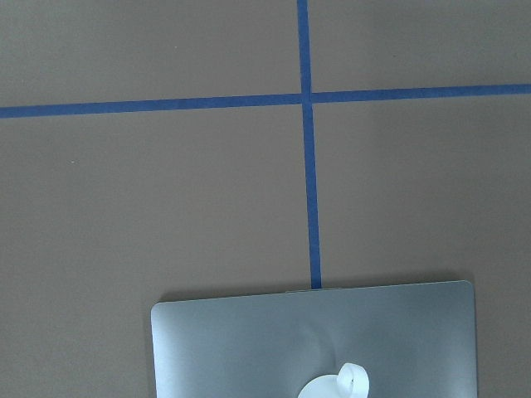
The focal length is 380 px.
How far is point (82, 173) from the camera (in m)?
0.363
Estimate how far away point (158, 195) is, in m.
0.366
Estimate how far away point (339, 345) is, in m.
0.366
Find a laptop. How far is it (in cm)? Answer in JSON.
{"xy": [250, 346], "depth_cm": 36.4}
